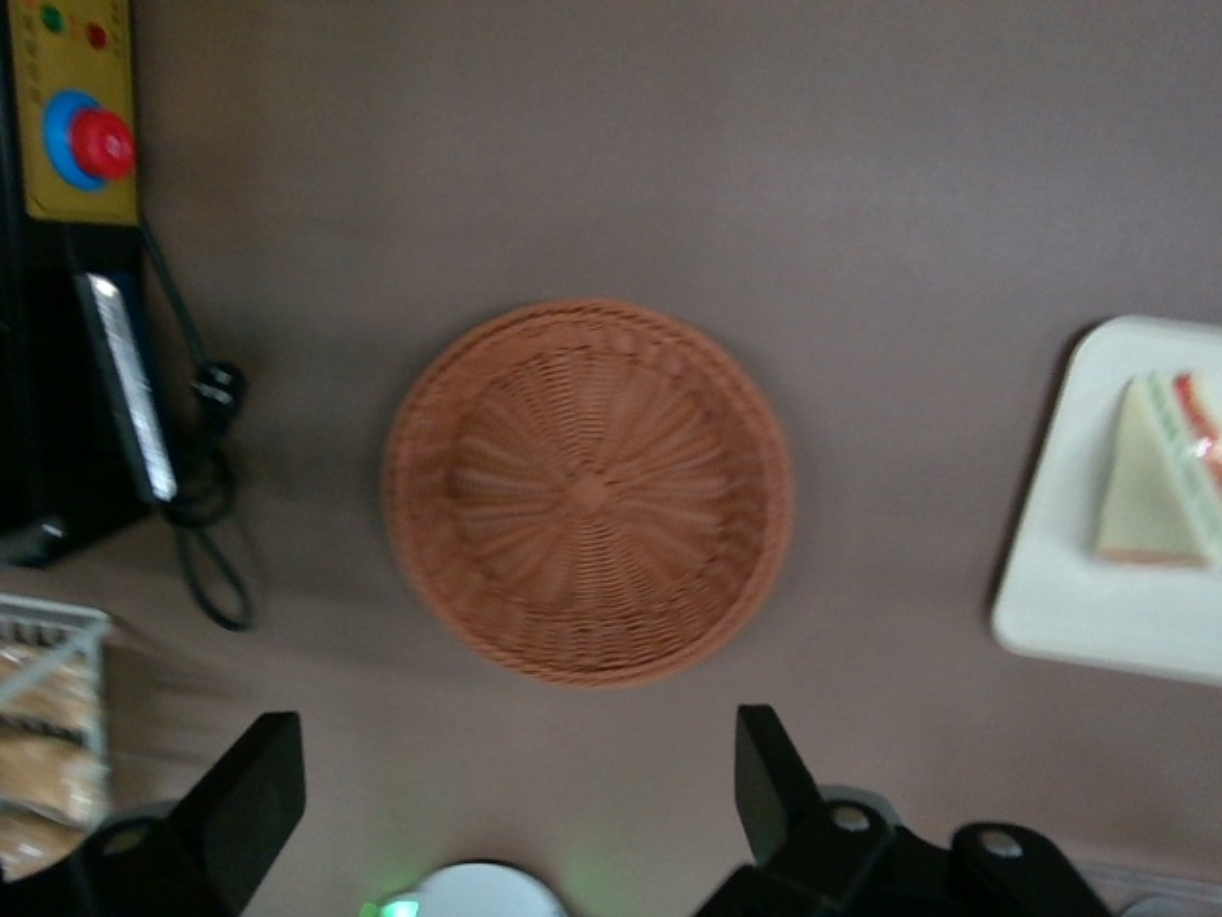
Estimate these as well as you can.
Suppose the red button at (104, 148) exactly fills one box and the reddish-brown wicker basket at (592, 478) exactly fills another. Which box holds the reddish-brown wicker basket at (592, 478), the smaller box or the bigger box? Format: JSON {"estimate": "the bigger box"}
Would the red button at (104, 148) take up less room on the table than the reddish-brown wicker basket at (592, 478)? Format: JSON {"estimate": "yes"}
